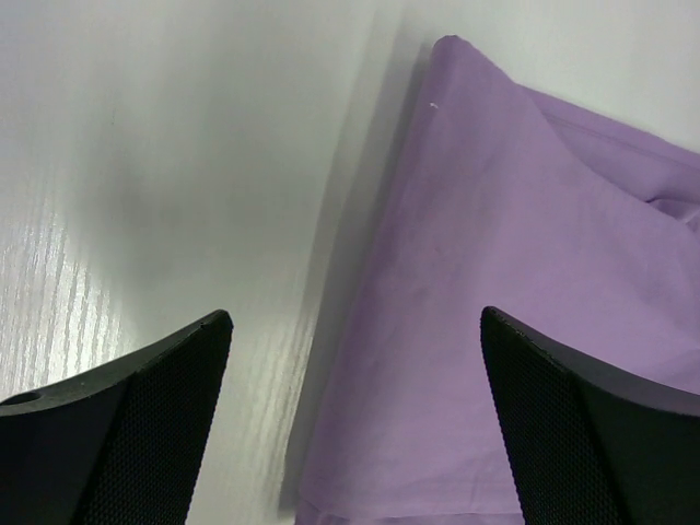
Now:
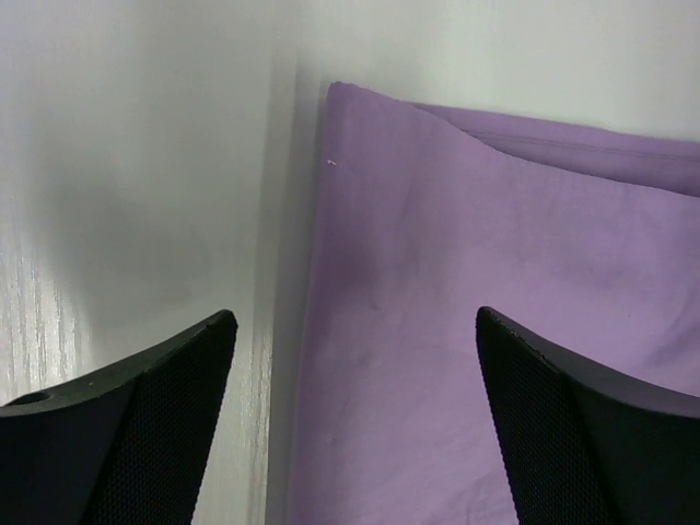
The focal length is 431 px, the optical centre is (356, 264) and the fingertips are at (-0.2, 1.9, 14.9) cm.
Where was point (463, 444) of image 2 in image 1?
[484, 410]
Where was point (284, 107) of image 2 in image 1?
[379, 58]
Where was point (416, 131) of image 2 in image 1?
[505, 100]
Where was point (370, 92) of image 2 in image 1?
[477, 52]
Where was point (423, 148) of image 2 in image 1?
[507, 115]
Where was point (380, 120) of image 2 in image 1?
[480, 80]
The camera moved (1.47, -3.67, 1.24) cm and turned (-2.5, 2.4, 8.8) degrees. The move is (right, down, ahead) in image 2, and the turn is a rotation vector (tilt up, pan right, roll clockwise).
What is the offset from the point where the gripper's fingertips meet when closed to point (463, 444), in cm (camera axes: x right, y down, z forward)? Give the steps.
In image 1: (484, 410)
Lens distortion: small
With the camera's turn undone = (484, 410) rotated by (2.5, -2.4, -8.8) degrees = (482, 368)
Shift in y = 368 - 444 = -76 px
Pixels from centre = 368 - 264 = 104 px
Depth = (focal length * move down - pixels from centre * move ahead) / shift = (431 * (-3.67) - 104 * 1.24) / (-76) = (-1581.77 - 128.96) / (-76) = -1710.73 / (-76) = 22.5 cm
Right of the camera = (x - centre x) * depth / focal length = (463 - 356) * 22.5 / 431 = 5.6 cm
Down from the camera = (y - centre y) * depth / focal length = (444 - 264) * 22.5 / 431 = 9.4 cm
From the fingertips = (right, down, depth) - fingertips = (5.6, 9.4, 22.5) - (-0.2, 1.9, 14.9) = (5.8, 7.5, 7.6) cm
Is that point where the fingertips would close? no
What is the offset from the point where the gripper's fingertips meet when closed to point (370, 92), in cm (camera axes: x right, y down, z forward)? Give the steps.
In image 1: (477, 52)
Lens distortion: small
With the camera's turn undone = (477, 52) rotated by (2.5, -2.4, -8.8) degrees = (425, 15)
Shift in y = 15 - 92 = -77 px
Pixels from centre = 15 - 264 = -249 px
Depth = (focal length * move down - pixels from centre * move ahead) / shift = (431 * (-3.67) - (-249) * 1.24) / (-77) = (-1581.77 - (-308.76)) / (-77) = -1273.01 / (-77) = 16.5 cm
Right of the camera = (x - centre x) * depth / focal length = (370 - 356) * 16.5 / 431 = 0.5 cm
Down from the camera = (y - centre y) * depth / focal length = (92 - 264) * 16.5 / 431 = -6.6 cm
From the fingertips = (right, down, depth) - fingertips = (0.5, -6.6, 16.5) - (-0.2, 1.9, 14.9) = (0.7, -8.5, 1.6) cm
Is that point where the fingertips would close? no
